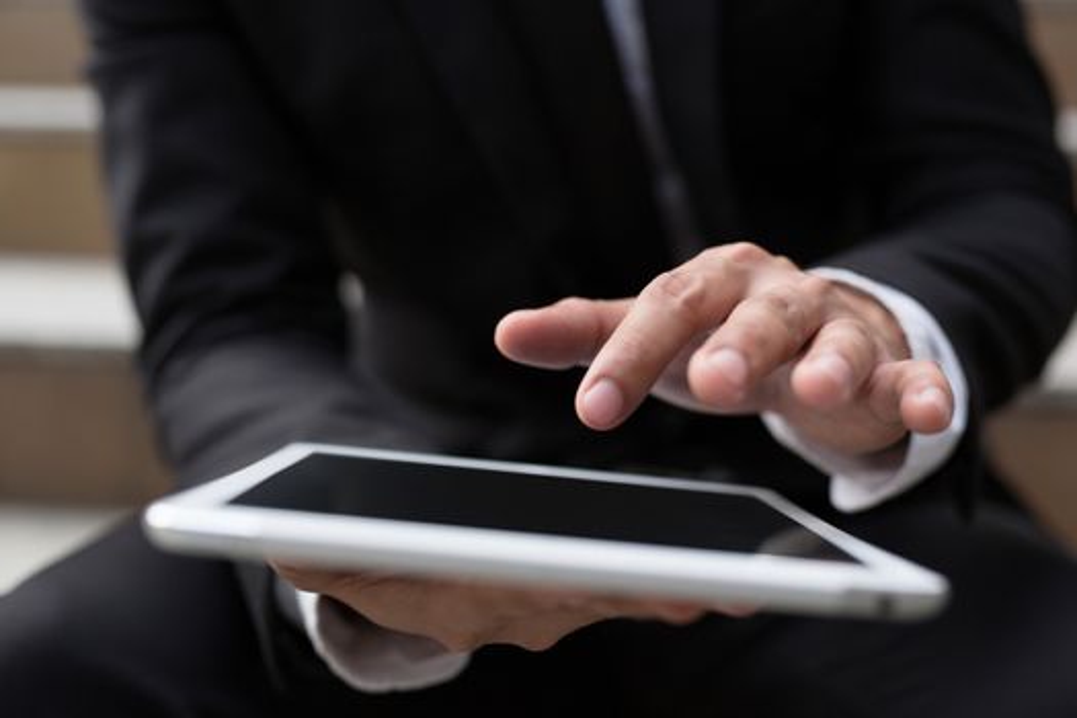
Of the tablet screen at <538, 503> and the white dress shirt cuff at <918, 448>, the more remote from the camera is the white dress shirt cuff.
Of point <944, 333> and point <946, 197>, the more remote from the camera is point <946, 197>.
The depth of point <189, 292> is 82.3 centimetres.
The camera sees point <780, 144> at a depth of 82.6 centimetres.
